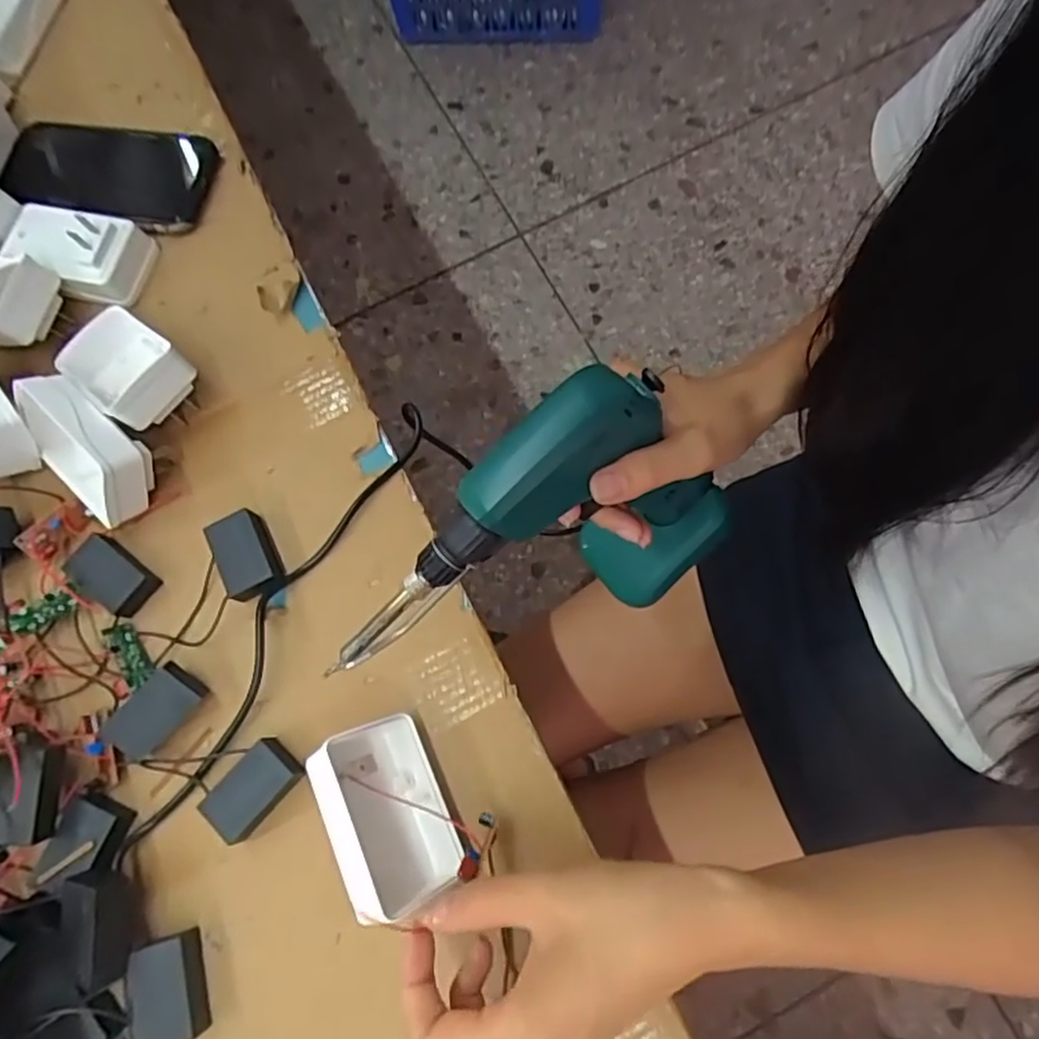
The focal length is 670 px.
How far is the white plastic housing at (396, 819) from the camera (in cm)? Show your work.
Endpoints: (348, 729), (415, 914)
True size ≈ 10.0 cm
Size in pixels = √((415 - 348)² + (914 - 729)²) = 197 px
Distance = focal length × true size / size in pixels = 670 × 10.0 / 197 = 34.0 cm
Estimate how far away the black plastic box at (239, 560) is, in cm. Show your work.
Endpoints: (235, 510), (270, 595)
True size ≈ 5.5 cm
Size in pixels = √((270 - 235)² + (595 - 510)²) = 92 px
Distance = focal length × true size / size in pixels = 670 × 5.5 / 92 = 40.1 cm
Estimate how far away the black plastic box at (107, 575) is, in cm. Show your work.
Endpoints: (75, 550), (141, 607)
True size ≈ 5.3 cm
Size in pixels = √((141 - 75)² + (607 - 550)²) = 87 px
Distance = focal length × true size / size in pixels = 670 × 5.3 / 87 = 40.8 cm
